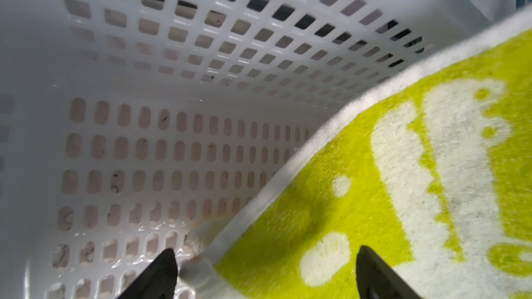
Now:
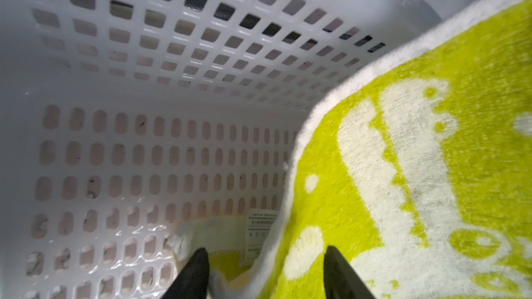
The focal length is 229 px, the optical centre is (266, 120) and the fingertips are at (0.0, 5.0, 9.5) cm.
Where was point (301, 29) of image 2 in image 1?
[336, 21]
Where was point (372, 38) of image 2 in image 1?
[411, 32]
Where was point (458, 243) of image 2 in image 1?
[497, 258]
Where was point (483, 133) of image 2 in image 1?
out of view
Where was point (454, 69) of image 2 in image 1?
[514, 69]
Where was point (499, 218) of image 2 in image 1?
out of view
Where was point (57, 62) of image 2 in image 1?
[85, 54]
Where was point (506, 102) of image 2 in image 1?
out of view
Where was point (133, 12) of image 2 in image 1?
[165, 2]
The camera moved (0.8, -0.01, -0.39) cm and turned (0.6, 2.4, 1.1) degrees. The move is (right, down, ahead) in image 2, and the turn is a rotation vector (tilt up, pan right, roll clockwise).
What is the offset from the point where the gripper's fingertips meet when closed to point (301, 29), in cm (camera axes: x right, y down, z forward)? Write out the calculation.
Match in image 1: (336, 21)
Lens distortion: small
With the camera's turn undone = (336, 21) rotated by (-0.6, -2.4, -1.1) degrees = (324, 24)
Parallax in x = 324 - 301 = 23 px
Pixels from centre = 324 - 266 = 58 px
Depth = (focal length * move right - pixels from centre * move ahead) / parallax = (229 * 0.8 - 58 * (-0.39)) / 23 = (183.2 - (-22.62)) / 23 = 205.82 / 23 = 8.9 cm
Right of the camera ~ 1.4 cm
Down from the camera ~ -3.3 cm
From the fingertips = (right, down, depth) - fingertips = (1.4, -3.3, 8.9) - (0.0, 5.0, 9.5) = (1.4, -8.3, -0.6) cm
Between the fingers? no
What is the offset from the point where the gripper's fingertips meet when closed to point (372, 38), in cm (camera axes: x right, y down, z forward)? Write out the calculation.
Match in image 1: (411, 32)
Lens distortion: small
With the camera's turn undone = (411, 32) rotated by (-0.6, -2.4, -1.1) degrees = (396, 34)
Parallax in x = 396 - 372 = 24 px
Pixels from centre = 396 - 266 = 130 px
Depth = (focal length * move right - pixels from centre * move ahead) / parallax = (229 * 0.8 - 130 * (-0.39)) / 24 = (183.2 - (-50.7)) / 24 = 233.9 / 24 = 9.7 cm
Right of the camera ~ 4.5 cm
Down from the camera ~ -3.3 cm
From the fingertips = (right, down, depth) - fingertips = (4.5, -3.3, 9.7) - (0.0, 5.0, 9.5) = (4.5, -8.3, 0.2) cm
Between the fingers? no
